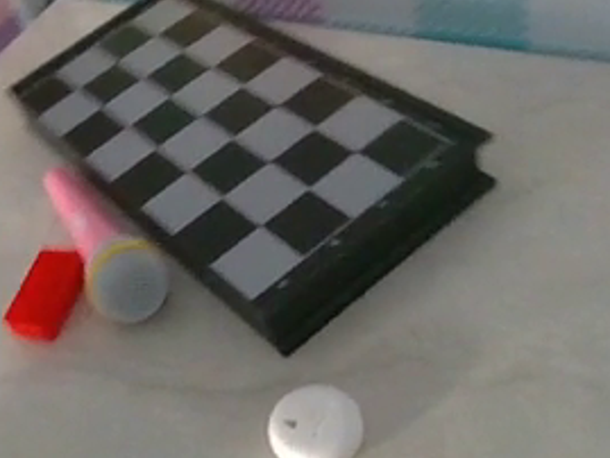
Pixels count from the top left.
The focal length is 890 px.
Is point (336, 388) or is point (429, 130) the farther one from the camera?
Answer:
point (429, 130)
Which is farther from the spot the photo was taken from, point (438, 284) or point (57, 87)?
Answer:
point (57, 87)
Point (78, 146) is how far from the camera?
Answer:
0.643 m
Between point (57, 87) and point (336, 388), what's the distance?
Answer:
0.366 m
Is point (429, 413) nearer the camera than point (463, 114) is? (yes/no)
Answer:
yes
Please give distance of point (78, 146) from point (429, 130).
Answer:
0.253 m
